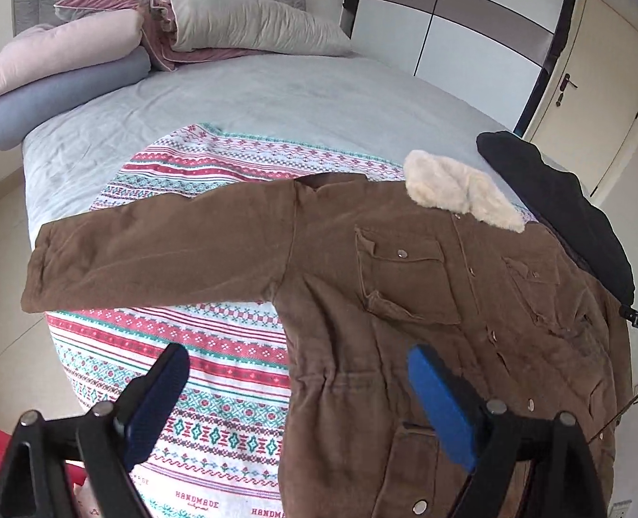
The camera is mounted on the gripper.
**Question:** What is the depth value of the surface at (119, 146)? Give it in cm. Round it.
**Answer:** I'd estimate 46 cm.

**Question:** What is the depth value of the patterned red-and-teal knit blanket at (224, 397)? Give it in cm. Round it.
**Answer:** I'd estimate 24 cm.

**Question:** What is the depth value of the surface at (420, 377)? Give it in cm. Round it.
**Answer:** I'd estimate 10 cm.

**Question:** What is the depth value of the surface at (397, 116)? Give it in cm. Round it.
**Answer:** I'd estimate 77 cm.

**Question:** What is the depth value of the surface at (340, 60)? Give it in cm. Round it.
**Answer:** I'd estimate 115 cm.

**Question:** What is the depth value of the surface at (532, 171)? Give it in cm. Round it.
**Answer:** I'd estimate 58 cm.

